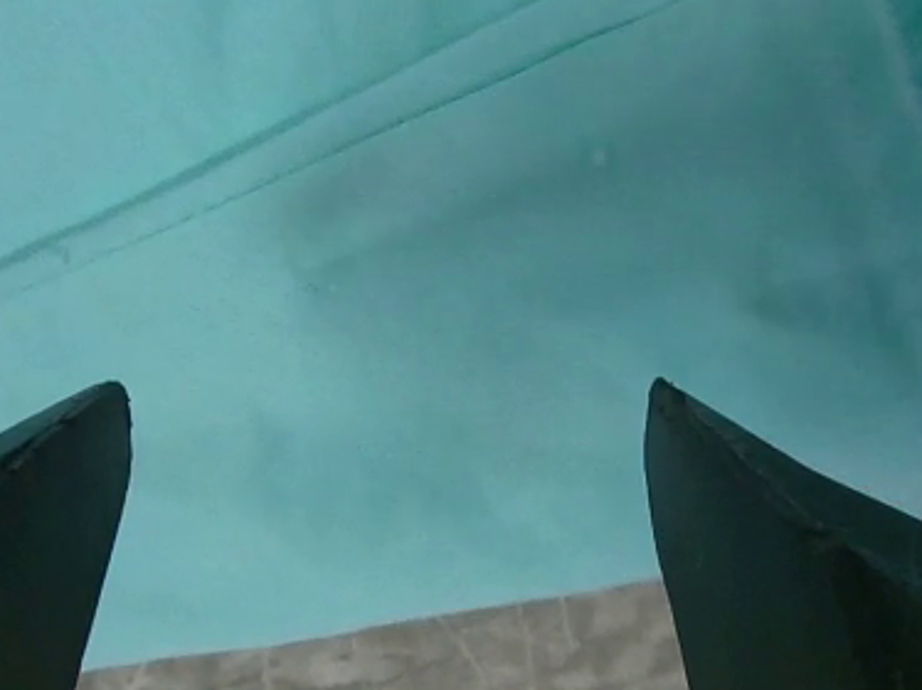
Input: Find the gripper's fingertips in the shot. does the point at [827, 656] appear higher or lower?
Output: lower
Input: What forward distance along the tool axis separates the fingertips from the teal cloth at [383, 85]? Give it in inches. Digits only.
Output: 2.4
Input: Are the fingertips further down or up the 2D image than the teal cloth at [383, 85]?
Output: down
